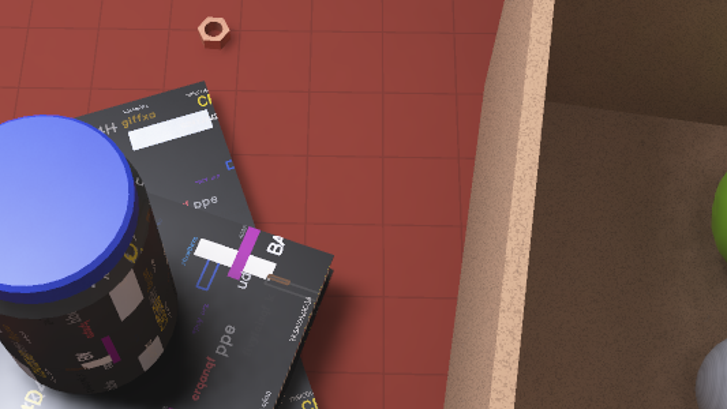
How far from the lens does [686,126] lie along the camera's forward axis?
627mm

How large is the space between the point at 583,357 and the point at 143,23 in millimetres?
311

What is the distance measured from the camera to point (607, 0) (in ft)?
1.80

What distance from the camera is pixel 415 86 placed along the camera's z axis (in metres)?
0.64

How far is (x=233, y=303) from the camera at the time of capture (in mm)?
537

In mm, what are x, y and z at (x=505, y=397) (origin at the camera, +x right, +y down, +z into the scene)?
(41, 56, 329)

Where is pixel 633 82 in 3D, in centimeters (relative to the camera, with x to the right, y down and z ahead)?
(14.2, -6.4, 60.4)

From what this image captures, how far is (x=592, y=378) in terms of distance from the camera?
56.0 centimetres

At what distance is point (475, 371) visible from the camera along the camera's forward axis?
0.40 meters

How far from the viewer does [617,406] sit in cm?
55.4

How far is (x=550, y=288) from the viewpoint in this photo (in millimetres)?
581

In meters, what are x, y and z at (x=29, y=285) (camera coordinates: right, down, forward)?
(-0.123, 0.030, 0.407)

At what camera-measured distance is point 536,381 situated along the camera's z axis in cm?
55.8
